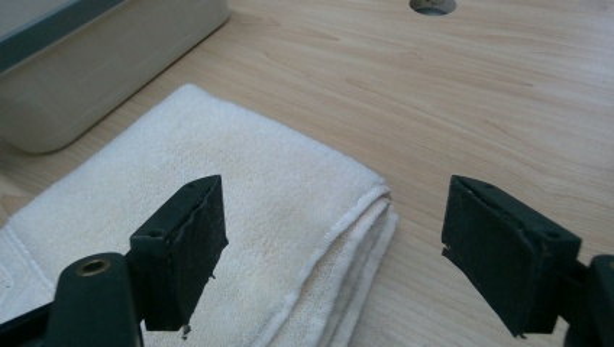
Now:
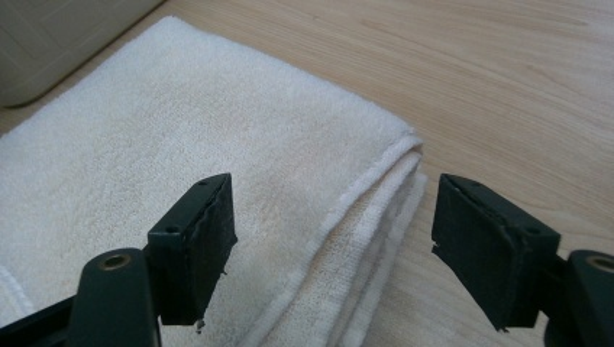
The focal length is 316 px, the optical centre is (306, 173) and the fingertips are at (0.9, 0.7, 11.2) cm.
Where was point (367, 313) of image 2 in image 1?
[347, 328]
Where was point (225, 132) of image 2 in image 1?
[234, 182]
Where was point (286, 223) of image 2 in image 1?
[282, 256]
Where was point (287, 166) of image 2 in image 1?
[284, 210]
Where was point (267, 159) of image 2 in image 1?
[267, 204]
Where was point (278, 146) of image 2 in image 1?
[277, 194]
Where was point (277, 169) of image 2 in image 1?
[275, 212]
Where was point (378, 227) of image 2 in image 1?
[355, 258]
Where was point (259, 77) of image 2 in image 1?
[262, 137]
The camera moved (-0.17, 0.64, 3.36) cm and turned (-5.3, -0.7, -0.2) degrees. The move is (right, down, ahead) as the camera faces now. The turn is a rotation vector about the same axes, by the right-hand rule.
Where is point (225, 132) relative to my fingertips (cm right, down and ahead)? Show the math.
Same point in image 1: (234, 182)
Lens distortion: small
With the camera's turn undone = (234, 182) rotated by (5.3, 0.7, 0.2) degrees = (238, 153)
Parallax in y = 153 - 132 = 21 px
Pixels from centre = 153 - 173 = -20 px
Depth = (focal length × move down - pixels from centre × move ahead) / parallax = (316 × 0.64 - (-20) × 3.36) / 21 = (202.24 - (-67.2)) / 21 = 269.44 / 21 = 12.8 cm
Right of the camera = (x - centre x) × depth / focal length = (225 - 306) × 12.8 / 316 = -3.3 cm
Down from the camera = (y - centre y) × depth / focal length = (132 - 173) × 12.8 / 316 = -1.7 cm
From the fingertips = (right, down, depth) - fingertips = (-3.3, -1.7, 12.8) - (0.9, 0.7, 11.2) = (-4.2, -2.4, 1.6) cm
Is that point where the fingertips would close? no
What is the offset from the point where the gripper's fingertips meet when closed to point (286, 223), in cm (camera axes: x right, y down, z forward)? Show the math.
Same point in image 1: (282, 256)
Lens distortion: small
With the camera's turn undone = (282, 256) rotated by (5.3, 0.7, 0.2) degrees = (286, 225)
Parallax in y = 225 - 223 = 2 px, too small to triangulate
Estimated depth ≈ 11.4 cm
Right of the camera = (x - centre x) × depth / focal length = (286 - 306) × 11.4 / 316 = -0.7 cm
Down from the camera = (y - centre y) × depth / focal length = (223 - 173) × 11.4 / 316 = 1.8 cm
From the fingertips = (right, down, depth) - fingertips = (-0.7, 1.8, 11.4) - (0.9, 0.7, 11.2) = (-1.6, 1.1, 0.2) cm
Is that point where the fingertips would close? maybe
